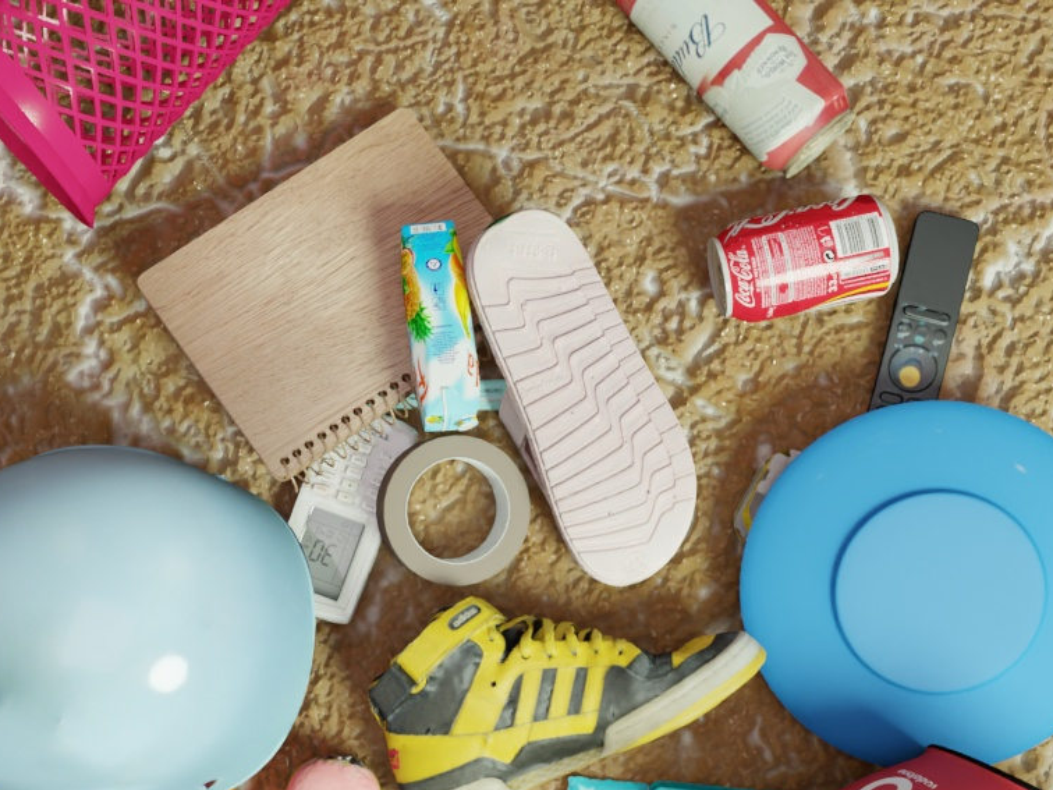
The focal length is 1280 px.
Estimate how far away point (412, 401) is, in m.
0.826
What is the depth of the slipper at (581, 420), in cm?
79.9
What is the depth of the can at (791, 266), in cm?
79.5
